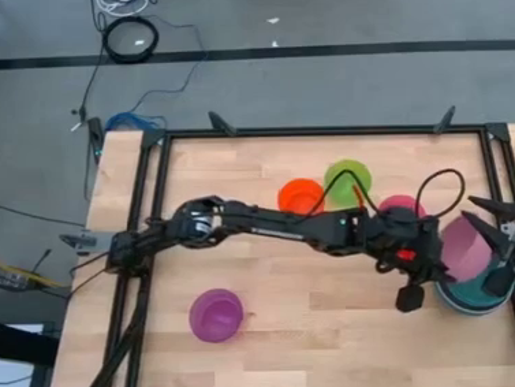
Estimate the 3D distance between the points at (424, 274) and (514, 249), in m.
0.226
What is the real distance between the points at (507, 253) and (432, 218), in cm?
25.4
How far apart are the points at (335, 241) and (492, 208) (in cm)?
26.4
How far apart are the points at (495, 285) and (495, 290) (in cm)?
0.7
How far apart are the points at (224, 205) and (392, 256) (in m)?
0.308
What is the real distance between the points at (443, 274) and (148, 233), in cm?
57.8
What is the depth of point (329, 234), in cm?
75.1
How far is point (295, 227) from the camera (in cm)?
74.7
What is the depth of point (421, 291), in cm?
76.2
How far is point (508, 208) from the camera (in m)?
0.593
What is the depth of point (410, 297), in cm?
75.5
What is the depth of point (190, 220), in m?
0.755
